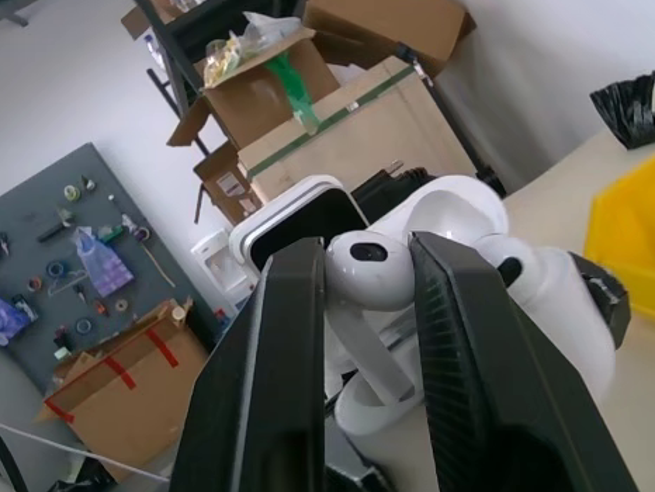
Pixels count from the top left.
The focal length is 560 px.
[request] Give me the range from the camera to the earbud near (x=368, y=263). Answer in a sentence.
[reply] The distance between the camera and the earbud near (x=368, y=263) comes out to 99 millimeters.
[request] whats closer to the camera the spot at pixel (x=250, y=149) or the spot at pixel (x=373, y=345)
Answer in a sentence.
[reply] Between the spot at pixel (x=373, y=345) and the spot at pixel (x=250, y=149), the nearer to the camera turns out to be the spot at pixel (x=373, y=345).
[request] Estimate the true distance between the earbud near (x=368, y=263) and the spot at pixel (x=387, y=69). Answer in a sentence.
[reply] The spot at pixel (x=387, y=69) lies at a distance from the earbud near (x=368, y=263) of about 1051 millimeters.
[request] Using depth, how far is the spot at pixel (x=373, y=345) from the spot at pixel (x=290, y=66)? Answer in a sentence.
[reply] From the spot at pixel (x=373, y=345) to the spot at pixel (x=290, y=66) it is 1028 millimeters.
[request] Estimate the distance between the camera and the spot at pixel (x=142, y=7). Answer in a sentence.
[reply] The distance between the lens and the spot at pixel (x=142, y=7) is 1328 millimeters.
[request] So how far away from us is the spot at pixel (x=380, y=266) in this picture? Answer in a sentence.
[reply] The estimated depth of the spot at pixel (x=380, y=266) from the camera is 99 millimeters.
